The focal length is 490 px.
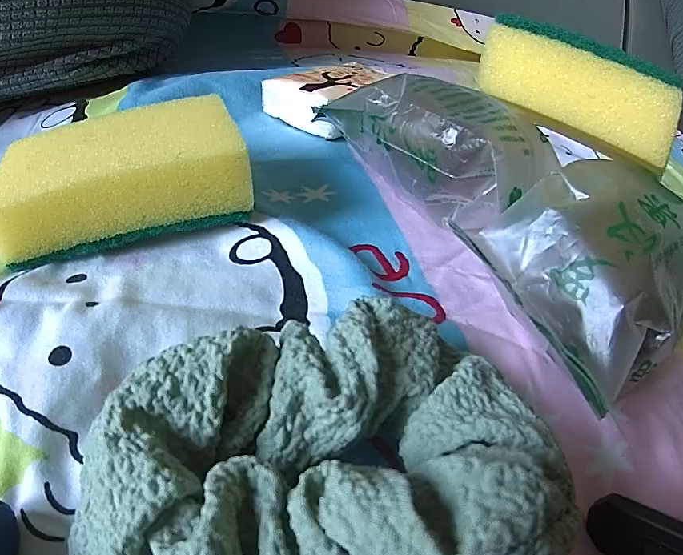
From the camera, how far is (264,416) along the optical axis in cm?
9.3

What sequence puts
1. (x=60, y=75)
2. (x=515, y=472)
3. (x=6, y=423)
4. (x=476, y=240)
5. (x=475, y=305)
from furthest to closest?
(x=60, y=75) → (x=475, y=305) → (x=476, y=240) → (x=6, y=423) → (x=515, y=472)

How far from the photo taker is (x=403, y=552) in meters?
0.069

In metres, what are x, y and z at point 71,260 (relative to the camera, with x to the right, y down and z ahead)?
(-0.092, -0.009, 0.152)

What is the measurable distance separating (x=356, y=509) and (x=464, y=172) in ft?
0.416

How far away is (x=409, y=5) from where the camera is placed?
1.523ft

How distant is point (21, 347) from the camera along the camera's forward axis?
0.372ft

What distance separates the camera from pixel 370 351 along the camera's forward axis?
0.098 metres

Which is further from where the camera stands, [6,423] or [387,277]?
[387,277]

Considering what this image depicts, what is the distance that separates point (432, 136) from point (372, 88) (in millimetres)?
37

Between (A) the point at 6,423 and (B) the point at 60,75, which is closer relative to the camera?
(A) the point at 6,423

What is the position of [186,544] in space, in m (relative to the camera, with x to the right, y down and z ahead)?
(-0.024, 0.044, 0.070)

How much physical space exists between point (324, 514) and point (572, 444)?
0.090 m

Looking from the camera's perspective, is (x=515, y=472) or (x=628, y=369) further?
(x=628, y=369)

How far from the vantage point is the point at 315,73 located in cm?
26.6

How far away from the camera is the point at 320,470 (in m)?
0.081

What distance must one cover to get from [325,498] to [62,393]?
2.93 inches

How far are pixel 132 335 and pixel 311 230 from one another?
0.075 meters

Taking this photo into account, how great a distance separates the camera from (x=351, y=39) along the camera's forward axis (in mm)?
470

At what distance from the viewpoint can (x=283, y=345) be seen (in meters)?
0.101

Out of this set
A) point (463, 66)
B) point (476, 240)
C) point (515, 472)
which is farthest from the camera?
point (463, 66)

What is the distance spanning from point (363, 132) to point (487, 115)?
0.052m

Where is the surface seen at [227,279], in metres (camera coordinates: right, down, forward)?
(-0.036, 0.000, 0.152)
